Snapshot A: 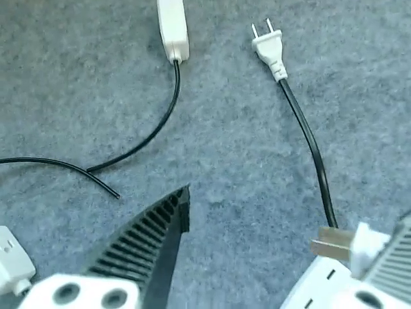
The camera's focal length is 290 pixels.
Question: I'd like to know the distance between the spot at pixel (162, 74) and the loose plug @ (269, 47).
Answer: 8.8 cm

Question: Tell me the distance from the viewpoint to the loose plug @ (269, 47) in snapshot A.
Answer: 21.9 cm

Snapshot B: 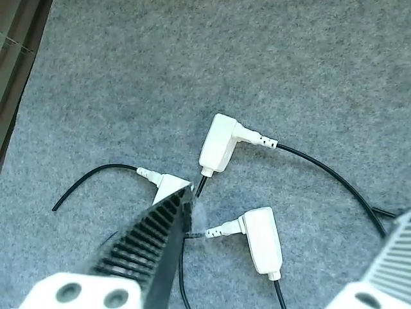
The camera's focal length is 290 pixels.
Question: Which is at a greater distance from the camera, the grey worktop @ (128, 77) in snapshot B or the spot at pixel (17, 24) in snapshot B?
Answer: the spot at pixel (17, 24) in snapshot B

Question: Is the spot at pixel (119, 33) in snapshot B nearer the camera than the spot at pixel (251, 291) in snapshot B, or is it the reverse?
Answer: the spot at pixel (251, 291) in snapshot B

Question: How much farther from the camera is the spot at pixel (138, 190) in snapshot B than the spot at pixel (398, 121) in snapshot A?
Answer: 11.2 cm

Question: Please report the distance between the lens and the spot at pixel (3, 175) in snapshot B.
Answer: 36.6 cm

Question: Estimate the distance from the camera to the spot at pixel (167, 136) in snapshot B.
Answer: 30.1 cm

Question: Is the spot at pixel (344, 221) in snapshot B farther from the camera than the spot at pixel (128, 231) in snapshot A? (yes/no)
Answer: yes

